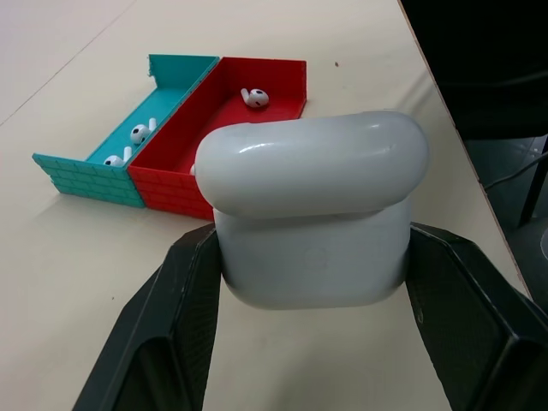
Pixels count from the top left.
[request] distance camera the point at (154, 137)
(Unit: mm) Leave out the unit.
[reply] 257
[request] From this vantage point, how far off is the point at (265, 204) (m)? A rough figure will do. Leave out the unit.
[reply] 0.08
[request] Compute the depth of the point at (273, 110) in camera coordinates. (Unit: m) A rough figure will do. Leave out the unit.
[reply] 0.33
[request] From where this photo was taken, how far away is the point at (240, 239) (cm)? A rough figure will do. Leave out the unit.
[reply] 9
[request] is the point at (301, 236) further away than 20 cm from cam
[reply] no
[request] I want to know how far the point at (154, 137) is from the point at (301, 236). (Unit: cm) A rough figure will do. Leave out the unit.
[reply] 21
